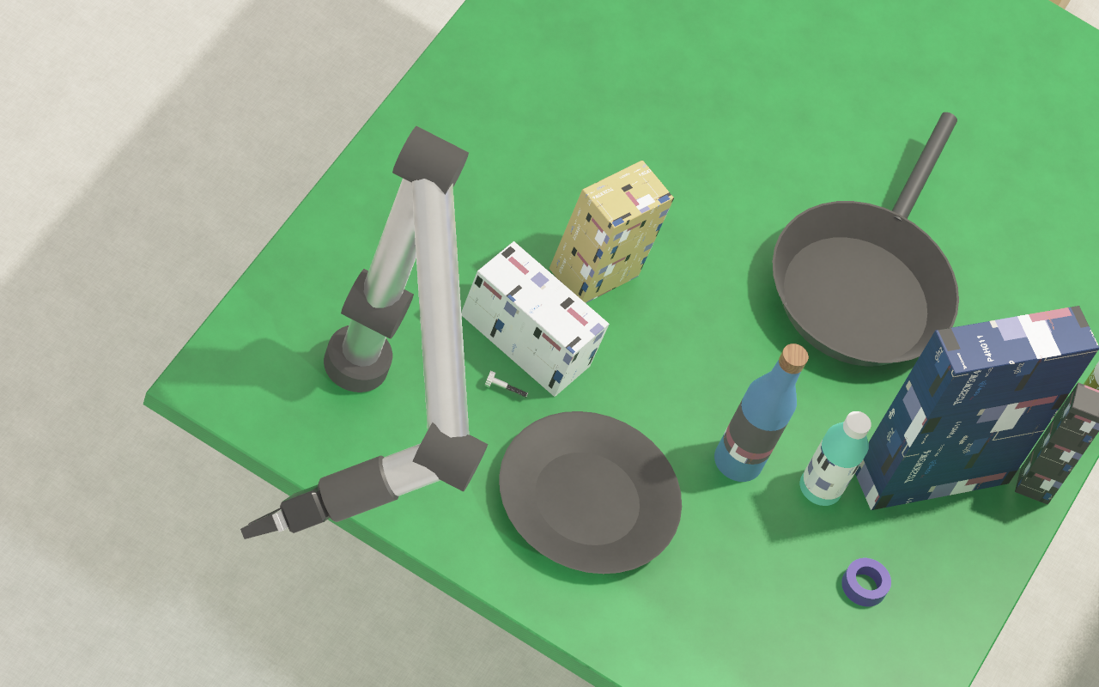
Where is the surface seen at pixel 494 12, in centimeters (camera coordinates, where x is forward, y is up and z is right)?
(437.8, 42.1, -7.0)

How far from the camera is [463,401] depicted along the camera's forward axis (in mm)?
3719

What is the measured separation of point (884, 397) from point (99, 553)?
1170 mm

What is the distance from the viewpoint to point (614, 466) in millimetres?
4035

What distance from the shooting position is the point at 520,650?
478.5cm

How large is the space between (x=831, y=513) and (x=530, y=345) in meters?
0.409

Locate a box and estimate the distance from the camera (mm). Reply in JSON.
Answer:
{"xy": [611, 232], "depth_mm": 4029}

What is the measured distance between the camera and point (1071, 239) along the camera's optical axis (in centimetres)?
440.0

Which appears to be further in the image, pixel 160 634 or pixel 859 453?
pixel 160 634

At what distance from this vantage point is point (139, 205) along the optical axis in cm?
504.5

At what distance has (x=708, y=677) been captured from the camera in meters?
3.912

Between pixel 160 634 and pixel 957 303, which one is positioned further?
pixel 160 634

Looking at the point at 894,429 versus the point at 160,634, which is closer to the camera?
the point at 894,429

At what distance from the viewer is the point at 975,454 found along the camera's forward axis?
4.056 m

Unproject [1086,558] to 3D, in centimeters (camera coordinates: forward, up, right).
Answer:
(510.2, -31.9, 79.6)

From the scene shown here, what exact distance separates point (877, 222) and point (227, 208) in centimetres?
118.0

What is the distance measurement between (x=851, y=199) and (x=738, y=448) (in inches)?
18.70

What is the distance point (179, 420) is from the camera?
395.1 cm

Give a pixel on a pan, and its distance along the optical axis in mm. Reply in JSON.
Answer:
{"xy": [868, 273], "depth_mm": 4285}
